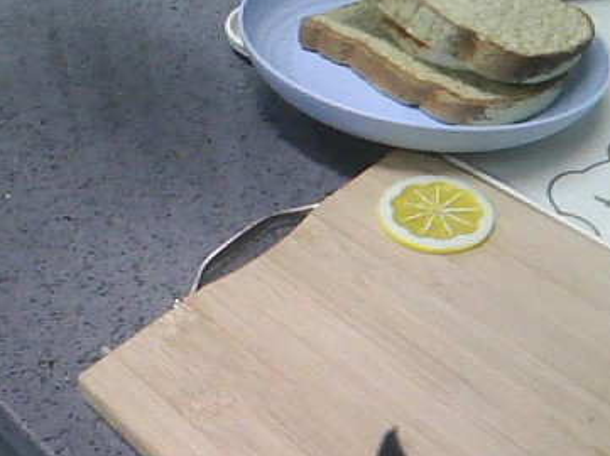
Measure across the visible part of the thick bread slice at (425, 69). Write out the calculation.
Actual size ≈ 15.2 cm
Edges: (305, 20), (535, 114)
Apparent size = √((535 - 305)² + (114 - 20)²) = 248 px
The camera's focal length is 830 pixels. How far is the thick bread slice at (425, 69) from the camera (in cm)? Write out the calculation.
Depth = focal length · actual size / apparent size = 830 · 15.2 / 248 = 50.9 cm
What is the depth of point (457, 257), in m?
0.413
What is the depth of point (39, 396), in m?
0.382
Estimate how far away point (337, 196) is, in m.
0.445
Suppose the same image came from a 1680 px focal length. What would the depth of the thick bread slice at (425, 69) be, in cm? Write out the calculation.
Depth = focal length · actual size / apparent size = 1680 · 15.2 / 248 = 103.0 cm
